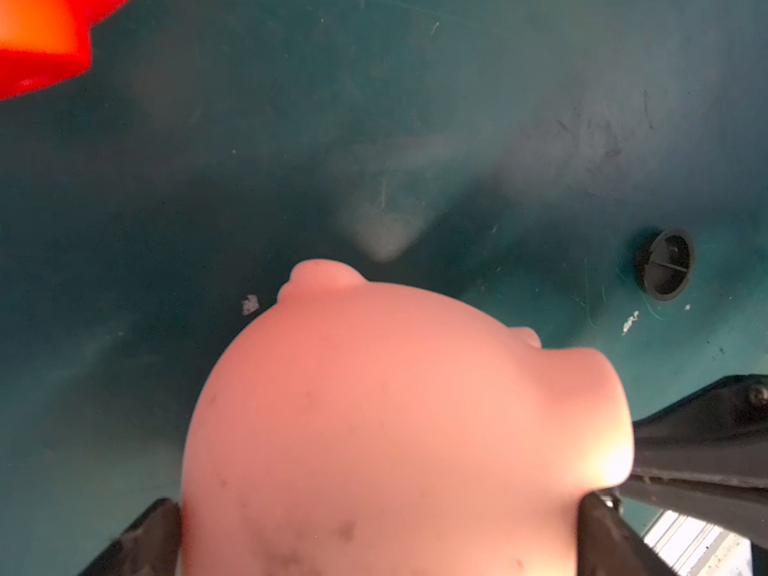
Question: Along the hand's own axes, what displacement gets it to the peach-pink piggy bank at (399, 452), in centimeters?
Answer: 0.5 right, 1.6 up and 0.6 back

